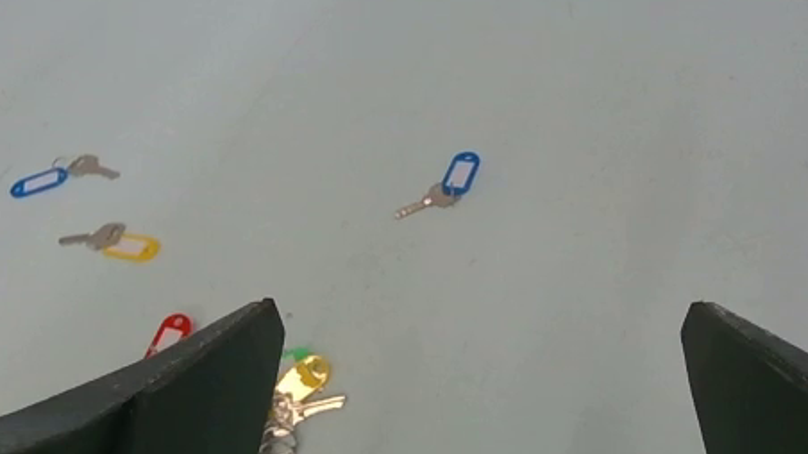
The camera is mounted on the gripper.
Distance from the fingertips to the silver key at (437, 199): sixteen inches.
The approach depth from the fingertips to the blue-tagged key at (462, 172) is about twelve inches.
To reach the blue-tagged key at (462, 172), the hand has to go left.
